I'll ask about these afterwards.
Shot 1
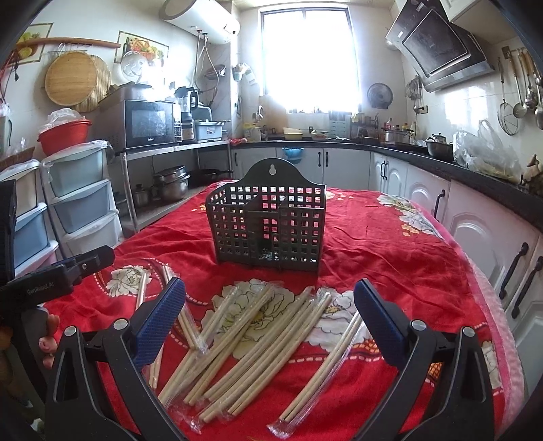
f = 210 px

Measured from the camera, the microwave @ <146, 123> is 88.2 centimeters away.
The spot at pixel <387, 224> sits 44.2 centimeters from the camera.
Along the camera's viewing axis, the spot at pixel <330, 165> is 167.8 centimeters out.
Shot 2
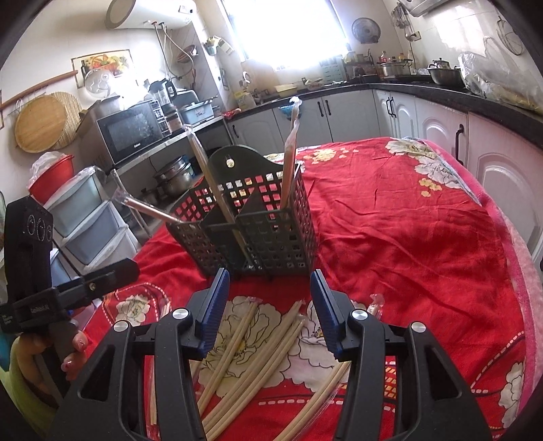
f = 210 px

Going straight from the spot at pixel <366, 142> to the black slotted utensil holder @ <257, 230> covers 47.4 centimeters.
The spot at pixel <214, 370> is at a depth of 17.5 centimeters.
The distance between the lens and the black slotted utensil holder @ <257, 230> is 22.0 centimeters.
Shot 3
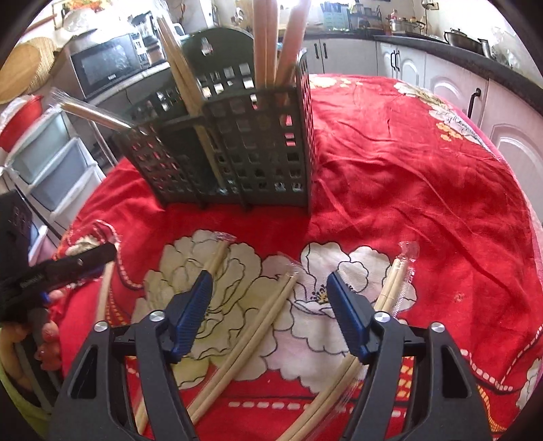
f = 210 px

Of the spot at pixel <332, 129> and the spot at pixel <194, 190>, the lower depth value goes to the spot at pixel <194, 190>.
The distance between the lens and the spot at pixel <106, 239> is 21.3 centimeters.
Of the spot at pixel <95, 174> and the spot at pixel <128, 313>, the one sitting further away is the spot at pixel <95, 174>.
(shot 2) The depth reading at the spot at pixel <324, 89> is 132.4 centimeters.
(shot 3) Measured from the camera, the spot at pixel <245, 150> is 14.3 centimeters away.
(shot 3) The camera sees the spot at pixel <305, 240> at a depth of 15.7 centimeters.
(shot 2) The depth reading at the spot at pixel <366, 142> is 51.6 centimeters.
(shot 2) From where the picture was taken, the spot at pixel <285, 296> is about 23.9 centimeters away.
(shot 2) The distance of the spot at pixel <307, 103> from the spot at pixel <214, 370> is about 169.1 centimeters.
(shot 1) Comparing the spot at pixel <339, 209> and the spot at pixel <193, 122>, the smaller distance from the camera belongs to the spot at pixel <339, 209>.
